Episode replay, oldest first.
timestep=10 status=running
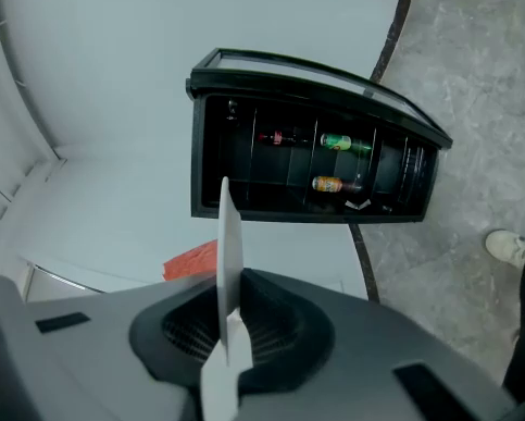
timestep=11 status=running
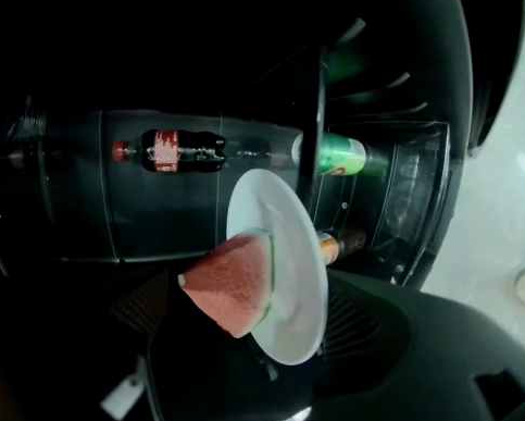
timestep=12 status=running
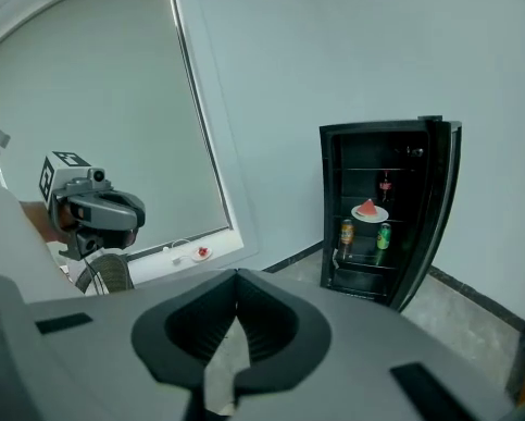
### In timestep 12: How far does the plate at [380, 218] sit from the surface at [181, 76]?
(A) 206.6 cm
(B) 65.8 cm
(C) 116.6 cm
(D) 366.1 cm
C

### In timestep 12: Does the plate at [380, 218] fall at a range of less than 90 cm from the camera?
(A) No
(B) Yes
B

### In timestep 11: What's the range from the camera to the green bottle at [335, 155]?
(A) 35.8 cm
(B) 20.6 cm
B

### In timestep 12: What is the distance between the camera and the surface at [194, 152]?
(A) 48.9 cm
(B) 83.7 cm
B

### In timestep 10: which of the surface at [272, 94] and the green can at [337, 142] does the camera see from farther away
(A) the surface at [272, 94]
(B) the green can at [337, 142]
B

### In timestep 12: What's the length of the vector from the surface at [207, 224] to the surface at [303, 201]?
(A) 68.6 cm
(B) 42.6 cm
A

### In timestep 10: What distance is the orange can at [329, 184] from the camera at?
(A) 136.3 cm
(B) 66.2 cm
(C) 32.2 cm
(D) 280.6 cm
B

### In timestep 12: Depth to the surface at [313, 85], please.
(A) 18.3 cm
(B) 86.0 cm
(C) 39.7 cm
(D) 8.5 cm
B

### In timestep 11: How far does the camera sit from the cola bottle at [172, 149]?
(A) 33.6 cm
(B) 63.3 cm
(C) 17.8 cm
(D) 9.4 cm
C

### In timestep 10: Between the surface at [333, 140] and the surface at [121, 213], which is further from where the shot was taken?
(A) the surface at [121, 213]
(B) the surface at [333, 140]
A

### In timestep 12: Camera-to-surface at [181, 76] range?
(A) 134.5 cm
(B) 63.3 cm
B

